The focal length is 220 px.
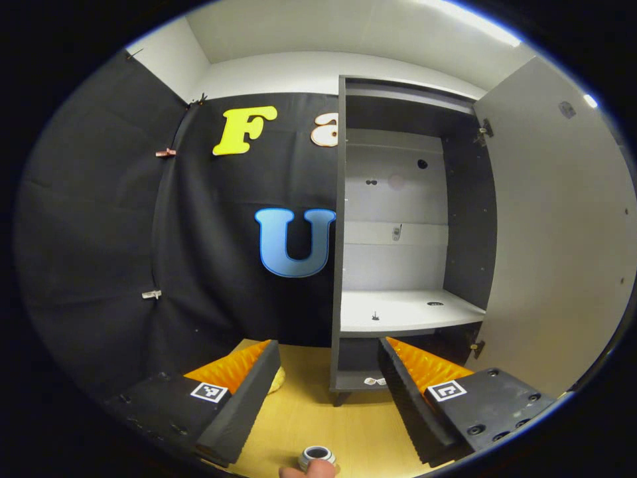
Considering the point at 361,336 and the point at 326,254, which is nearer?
the point at 361,336

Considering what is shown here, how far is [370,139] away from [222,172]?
0.600 m

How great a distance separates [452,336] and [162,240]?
3.720ft

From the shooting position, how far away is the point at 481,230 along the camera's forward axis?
40.3 cm

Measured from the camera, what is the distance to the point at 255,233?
78.7cm

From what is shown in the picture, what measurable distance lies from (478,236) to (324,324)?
25.72 inches

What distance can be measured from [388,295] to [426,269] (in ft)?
0.538

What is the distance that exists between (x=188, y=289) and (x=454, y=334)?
0.998 metres

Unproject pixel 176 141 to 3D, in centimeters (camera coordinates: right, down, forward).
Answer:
(-69.2, -53.3, 75.1)

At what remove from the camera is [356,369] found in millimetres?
446

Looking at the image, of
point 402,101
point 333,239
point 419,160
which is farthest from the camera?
point 333,239

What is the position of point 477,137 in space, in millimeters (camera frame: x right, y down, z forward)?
(401, -300, 367)

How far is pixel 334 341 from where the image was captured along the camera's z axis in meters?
0.368

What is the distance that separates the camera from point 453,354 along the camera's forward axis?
1.364ft

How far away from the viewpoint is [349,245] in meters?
0.619

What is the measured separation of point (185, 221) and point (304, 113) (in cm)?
75.1

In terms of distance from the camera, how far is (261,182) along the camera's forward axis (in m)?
0.789

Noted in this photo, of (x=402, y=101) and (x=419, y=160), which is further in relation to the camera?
(x=419, y=160)

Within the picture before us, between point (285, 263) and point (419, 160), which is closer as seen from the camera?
point (419, 160)

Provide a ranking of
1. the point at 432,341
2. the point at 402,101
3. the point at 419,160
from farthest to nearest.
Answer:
the point at 419,160, the point at 432,341, the point at 402,101

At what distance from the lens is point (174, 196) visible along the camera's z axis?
2.499 ft

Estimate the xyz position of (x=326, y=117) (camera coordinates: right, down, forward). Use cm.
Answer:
(3.2, -63.0, 81.9)

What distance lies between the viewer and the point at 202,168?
2.567 feet
